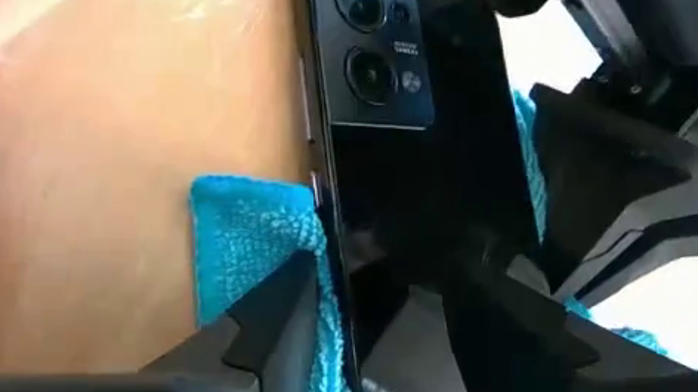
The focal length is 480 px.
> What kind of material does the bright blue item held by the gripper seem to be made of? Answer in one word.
Fabric
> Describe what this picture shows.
A dark gripper holds a turquoise cloth against a shiny black phone with rear cameras, above a tan surface.
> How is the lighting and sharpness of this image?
The image is a little soft, with bright, washed-out patches at the edges.
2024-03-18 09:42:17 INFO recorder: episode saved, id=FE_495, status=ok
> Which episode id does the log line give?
FE_495
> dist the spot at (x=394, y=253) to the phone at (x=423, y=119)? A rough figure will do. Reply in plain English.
37mm
